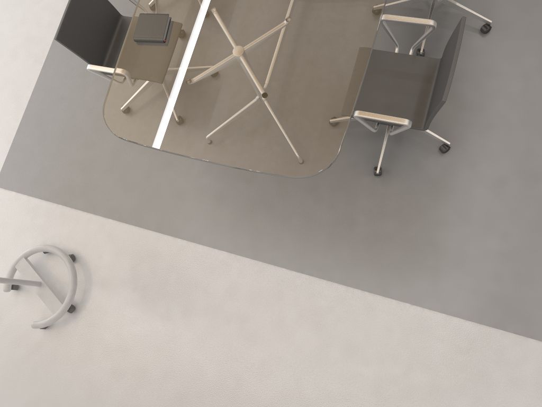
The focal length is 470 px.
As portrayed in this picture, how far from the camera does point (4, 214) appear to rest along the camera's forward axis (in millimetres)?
3408

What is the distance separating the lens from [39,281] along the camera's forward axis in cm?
310

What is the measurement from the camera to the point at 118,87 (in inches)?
101

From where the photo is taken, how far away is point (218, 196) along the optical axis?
306 centimetres

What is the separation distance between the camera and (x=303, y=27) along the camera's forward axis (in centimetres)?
239

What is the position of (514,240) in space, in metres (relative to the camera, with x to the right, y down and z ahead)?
(1.35, 0.20, 2.60)

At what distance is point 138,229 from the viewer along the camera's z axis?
3.14 meters

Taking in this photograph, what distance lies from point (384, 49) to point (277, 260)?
1.53 meters

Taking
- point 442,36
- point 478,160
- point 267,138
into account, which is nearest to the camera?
point 267,138

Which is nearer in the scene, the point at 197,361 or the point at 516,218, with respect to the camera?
the point at 516,218

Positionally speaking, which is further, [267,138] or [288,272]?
[288,272]

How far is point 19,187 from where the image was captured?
3428 mm

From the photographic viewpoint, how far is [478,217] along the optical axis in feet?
8.77

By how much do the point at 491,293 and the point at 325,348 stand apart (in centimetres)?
96

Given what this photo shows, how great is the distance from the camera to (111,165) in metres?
3.30

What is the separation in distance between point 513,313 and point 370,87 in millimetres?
1441

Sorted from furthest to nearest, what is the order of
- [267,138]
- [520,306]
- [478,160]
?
[478,160] → [520,306] → [267,138]

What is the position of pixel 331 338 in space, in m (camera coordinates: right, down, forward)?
(0.35, 0.78, 2.70)

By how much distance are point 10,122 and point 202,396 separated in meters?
2.51

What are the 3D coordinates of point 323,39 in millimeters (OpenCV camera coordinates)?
(263, -819, 2347)

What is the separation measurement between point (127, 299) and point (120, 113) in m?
1.23

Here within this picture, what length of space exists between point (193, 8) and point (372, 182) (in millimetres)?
1426

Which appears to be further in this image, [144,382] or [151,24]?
[144,382]
